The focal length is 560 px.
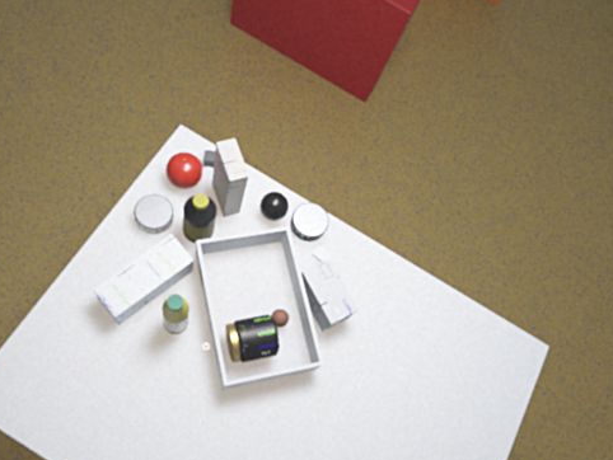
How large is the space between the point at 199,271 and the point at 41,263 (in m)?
1.126

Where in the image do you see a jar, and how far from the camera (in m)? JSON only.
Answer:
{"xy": [252, 338], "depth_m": 1.074}

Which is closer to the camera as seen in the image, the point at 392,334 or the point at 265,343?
the point at 265,343

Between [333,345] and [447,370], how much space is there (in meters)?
0.257

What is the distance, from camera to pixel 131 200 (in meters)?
1.224

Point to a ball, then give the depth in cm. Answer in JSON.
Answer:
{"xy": [274, 206], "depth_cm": 122.2}

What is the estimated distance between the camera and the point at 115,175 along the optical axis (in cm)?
221.9

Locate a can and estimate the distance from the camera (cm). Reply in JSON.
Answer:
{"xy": [309, 223], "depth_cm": 125.6}

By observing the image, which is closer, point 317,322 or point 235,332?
point 235,332

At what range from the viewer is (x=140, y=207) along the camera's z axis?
46.65 inches

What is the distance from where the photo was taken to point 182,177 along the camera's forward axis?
120.1 cm

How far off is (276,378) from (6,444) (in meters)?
1.204

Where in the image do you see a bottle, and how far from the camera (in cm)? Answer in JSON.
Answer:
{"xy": [199, 217], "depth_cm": 111.5}

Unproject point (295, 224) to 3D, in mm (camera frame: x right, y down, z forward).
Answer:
(-24, -13, 1247)

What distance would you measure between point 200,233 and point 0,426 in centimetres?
52.9

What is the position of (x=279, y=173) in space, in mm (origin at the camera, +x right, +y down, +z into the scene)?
(-117, -240, 2380)

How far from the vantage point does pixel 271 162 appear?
2394 millimetres

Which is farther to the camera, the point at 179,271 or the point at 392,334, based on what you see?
the point at 392,334

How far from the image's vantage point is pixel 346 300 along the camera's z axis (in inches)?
45.48

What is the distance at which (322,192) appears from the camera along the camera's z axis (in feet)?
7.837

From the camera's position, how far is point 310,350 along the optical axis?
115.1 cm
